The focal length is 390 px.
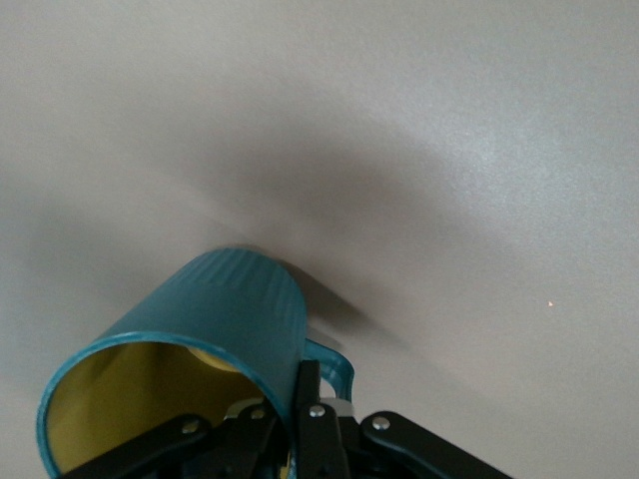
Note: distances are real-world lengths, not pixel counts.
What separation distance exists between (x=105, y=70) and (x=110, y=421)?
0.550ft

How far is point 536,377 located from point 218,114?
0.203m

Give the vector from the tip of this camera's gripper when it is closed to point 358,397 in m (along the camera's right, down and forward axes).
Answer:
(0.031, 0.025, 0.044)

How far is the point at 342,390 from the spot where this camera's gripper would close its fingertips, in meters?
0.035

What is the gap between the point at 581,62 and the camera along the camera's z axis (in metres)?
0.158

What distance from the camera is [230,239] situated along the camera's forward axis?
0.202 meters

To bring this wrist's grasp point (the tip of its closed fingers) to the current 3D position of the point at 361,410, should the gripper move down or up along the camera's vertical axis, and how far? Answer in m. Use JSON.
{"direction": "down", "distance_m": 0.032}

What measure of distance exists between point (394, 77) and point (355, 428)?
0.143 m

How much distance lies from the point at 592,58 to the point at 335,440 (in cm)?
17.5

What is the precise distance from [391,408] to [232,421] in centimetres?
11.5

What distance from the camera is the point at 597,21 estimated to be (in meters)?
0.154

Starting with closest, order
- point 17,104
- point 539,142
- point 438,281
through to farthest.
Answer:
point 539,142, point 438,281, point 17,104

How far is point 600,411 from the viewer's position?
186 mm

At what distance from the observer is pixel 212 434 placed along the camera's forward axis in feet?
0.369

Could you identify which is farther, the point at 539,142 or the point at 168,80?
the point at 168,80

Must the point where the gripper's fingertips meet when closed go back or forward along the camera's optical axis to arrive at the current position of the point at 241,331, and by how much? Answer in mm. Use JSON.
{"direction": "back", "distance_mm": 34}

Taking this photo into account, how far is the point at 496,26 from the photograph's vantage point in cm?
16.0

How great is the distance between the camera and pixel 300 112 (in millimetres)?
182

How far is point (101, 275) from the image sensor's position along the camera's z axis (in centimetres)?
22.1

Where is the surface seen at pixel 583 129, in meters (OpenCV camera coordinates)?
(0.111, -0.048, 0.162)

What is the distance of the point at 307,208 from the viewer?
0.191 meters

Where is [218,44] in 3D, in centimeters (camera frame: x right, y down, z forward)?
(-4.9, -9.4, 18.3)

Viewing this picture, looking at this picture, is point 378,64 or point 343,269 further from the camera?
point 343,269

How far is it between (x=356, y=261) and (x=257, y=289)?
55 mm

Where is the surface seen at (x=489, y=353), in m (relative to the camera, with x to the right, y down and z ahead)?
(0.083, 0.056, 0.190)

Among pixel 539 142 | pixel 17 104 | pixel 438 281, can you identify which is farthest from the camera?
pixel 17 104

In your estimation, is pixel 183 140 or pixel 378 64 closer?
pixel 378 64
